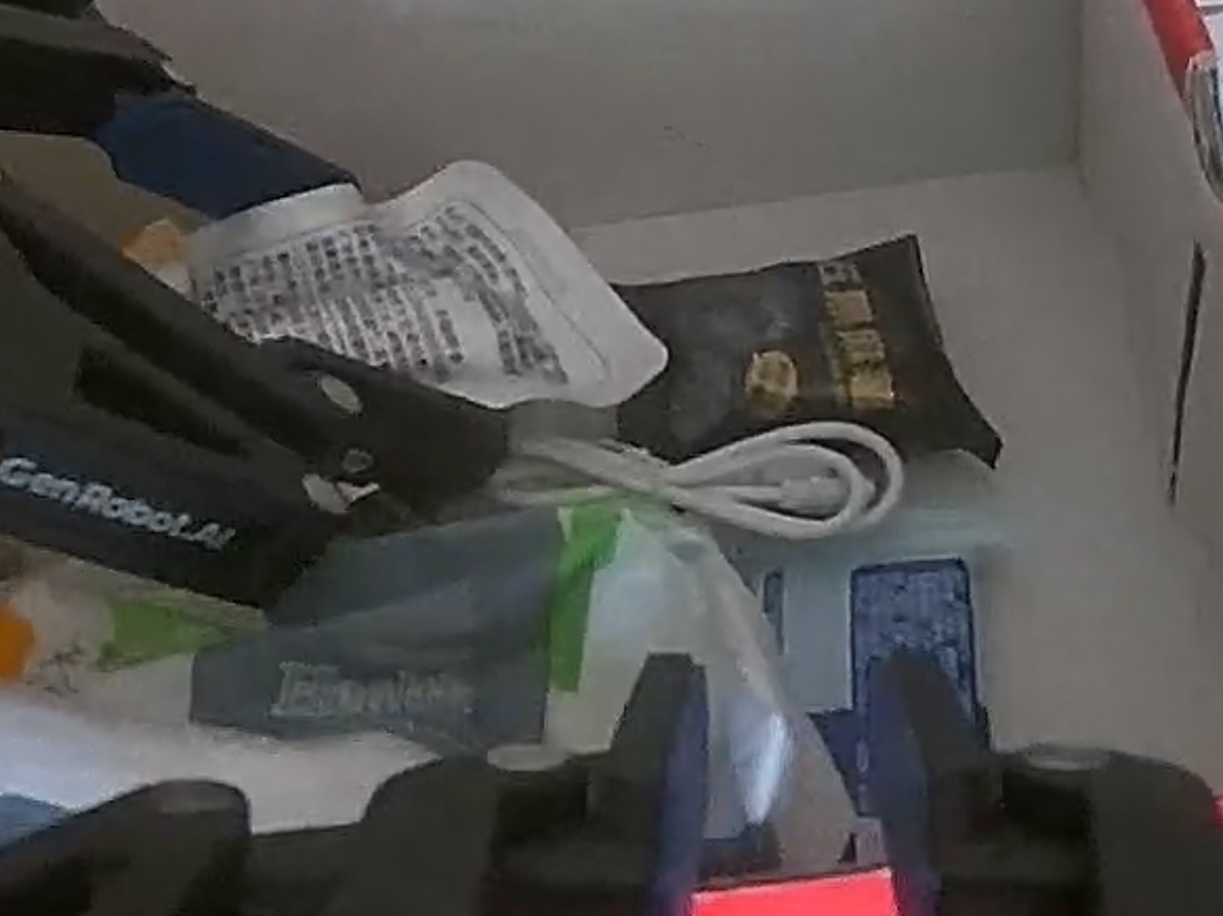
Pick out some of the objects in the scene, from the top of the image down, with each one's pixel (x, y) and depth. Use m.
- white plastic package: [459, 282]; 0.277 m
- black foil packet: [856, 337]; 0.296 m
- white cable: [822, 480]; 0.281 m

